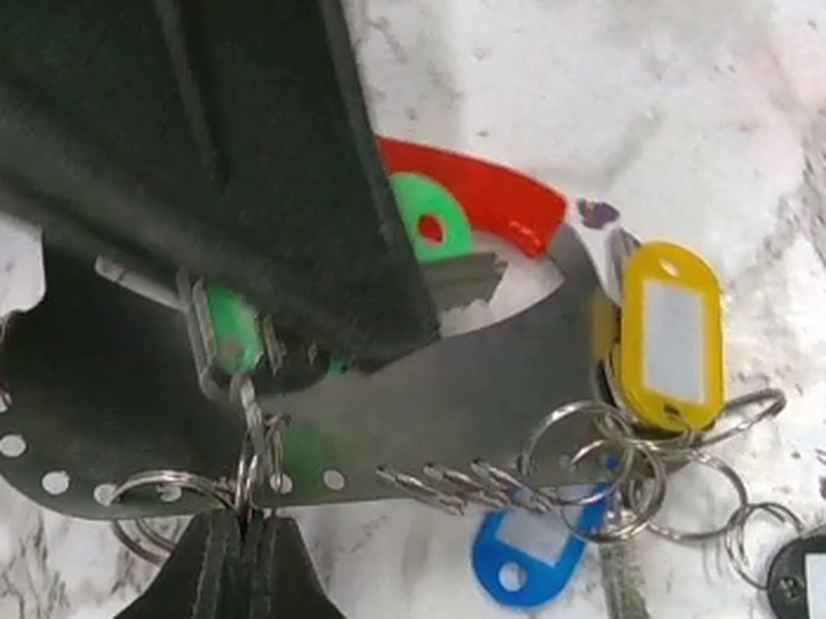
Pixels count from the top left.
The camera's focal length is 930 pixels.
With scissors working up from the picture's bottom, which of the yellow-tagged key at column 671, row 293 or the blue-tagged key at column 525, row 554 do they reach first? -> the blue-tagged key
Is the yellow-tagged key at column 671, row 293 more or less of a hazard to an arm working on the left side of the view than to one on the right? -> less
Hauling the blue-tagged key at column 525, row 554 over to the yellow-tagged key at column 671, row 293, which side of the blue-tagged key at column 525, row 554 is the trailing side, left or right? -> left
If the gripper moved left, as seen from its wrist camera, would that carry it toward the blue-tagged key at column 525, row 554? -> no
